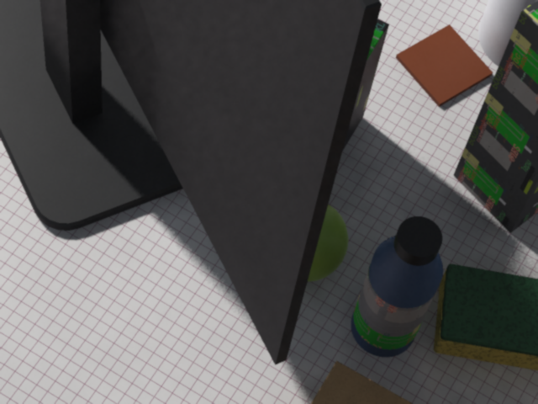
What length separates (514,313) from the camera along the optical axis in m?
1.022

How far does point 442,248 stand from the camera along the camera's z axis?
1.078 m

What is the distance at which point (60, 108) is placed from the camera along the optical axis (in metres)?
1.095

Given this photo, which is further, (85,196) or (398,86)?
(398,86)

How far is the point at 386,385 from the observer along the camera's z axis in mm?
1020

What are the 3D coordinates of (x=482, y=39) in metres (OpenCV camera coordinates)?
(0.178, -0.135, 1.167)

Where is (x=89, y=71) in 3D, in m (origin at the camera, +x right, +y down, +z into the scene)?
(-0.133, -0.097, 1.038)

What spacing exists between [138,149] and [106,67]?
0.079 metres

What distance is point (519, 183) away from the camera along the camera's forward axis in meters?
1.040

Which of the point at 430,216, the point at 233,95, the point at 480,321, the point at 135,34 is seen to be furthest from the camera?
the point at 430,216

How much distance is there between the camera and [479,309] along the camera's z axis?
102.1cm

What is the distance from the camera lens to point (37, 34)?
112.7 centimetres

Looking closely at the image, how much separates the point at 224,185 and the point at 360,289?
0.778 ft

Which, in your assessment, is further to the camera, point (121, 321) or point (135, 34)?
point (121, 321)

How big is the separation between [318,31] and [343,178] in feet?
1.592

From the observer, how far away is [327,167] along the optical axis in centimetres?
67.6

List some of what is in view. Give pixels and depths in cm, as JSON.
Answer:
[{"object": "tile", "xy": [444, 65], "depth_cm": 115.6}]

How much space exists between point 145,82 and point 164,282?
17.3 cm
